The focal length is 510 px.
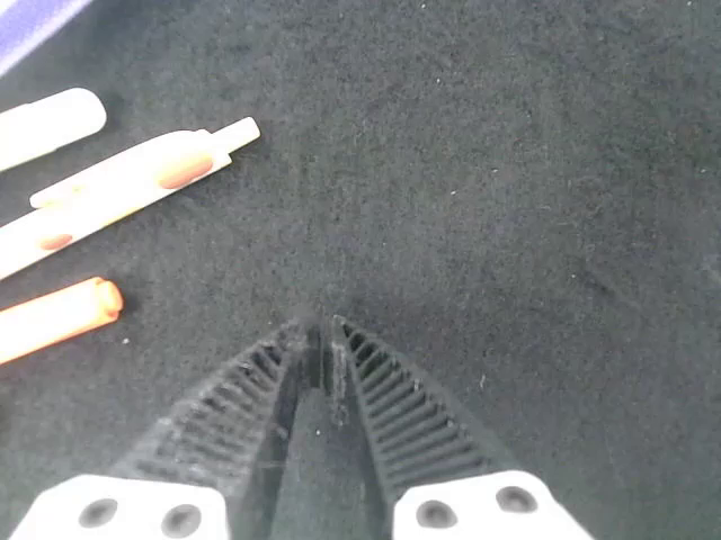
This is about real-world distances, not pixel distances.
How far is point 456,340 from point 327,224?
55mm

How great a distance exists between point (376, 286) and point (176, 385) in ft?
0.223

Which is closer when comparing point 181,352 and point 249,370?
point 249,370

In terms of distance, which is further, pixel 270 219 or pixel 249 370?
pixel 270 219

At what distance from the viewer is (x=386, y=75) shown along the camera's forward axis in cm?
16.6

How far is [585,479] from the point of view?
0.159 metres

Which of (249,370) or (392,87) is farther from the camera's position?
(392,87)

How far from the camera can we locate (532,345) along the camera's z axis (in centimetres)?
16.1

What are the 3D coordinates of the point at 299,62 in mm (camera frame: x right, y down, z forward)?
(-18, -66, 164)

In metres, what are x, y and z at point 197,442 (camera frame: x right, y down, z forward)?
(-0.028, 0.032, 0.093)

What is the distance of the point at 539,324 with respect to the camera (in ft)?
0.530

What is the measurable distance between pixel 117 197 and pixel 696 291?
182 mm

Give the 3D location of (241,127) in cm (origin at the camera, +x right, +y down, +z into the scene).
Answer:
(-3.5, -4.3, 15.8)

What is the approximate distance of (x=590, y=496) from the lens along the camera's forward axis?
158mm

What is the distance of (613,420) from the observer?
0.526 feet

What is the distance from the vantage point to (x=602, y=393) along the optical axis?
6.33 inches

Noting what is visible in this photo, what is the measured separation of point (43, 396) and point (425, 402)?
0.383ft

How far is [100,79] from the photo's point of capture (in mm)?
160

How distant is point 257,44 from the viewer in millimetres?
164

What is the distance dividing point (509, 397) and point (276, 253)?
8.5cm

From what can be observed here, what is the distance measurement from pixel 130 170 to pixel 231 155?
0.098ft
